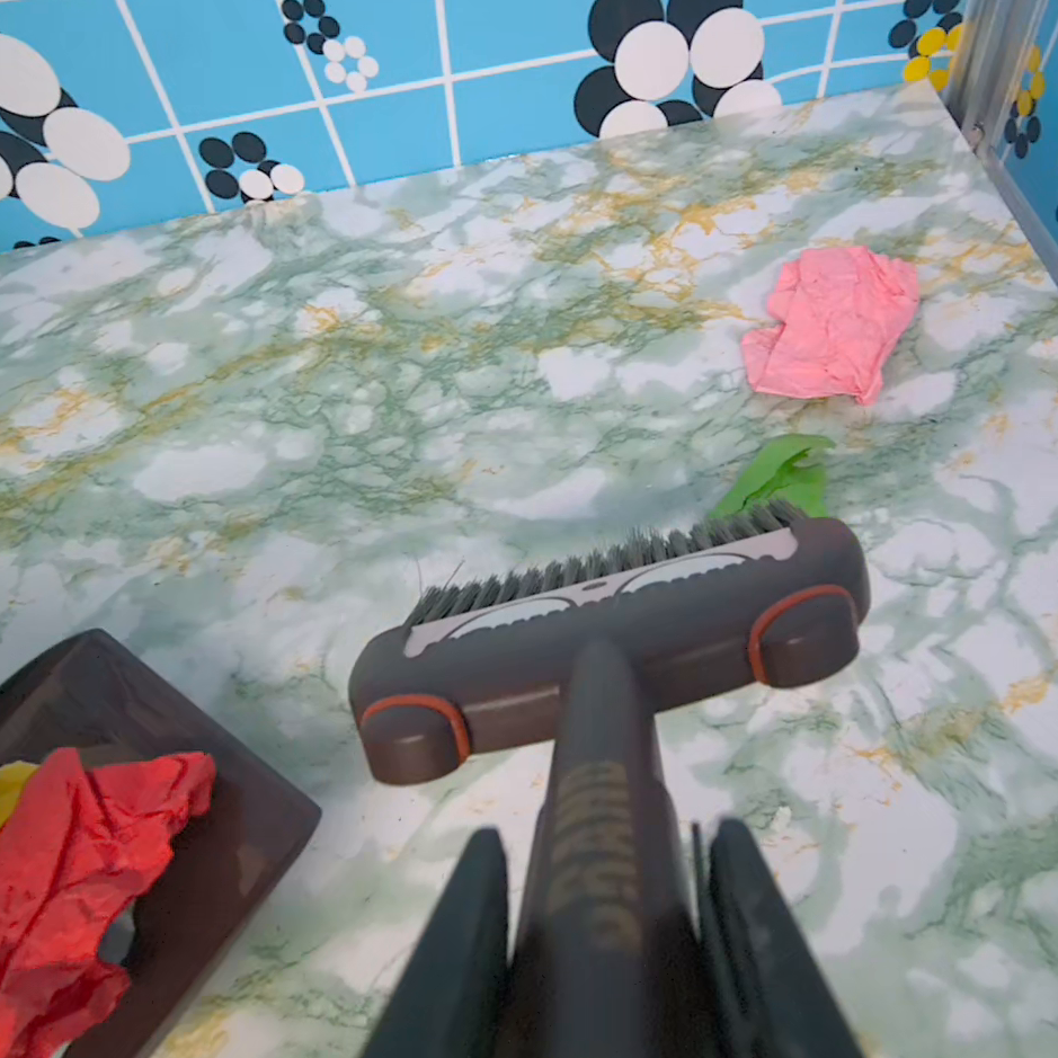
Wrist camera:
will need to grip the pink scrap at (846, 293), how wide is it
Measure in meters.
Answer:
0.078
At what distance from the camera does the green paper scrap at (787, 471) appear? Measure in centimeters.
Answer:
41.1
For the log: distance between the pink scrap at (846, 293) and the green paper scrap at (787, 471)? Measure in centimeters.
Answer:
11.4
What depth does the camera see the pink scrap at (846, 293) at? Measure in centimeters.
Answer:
45.1
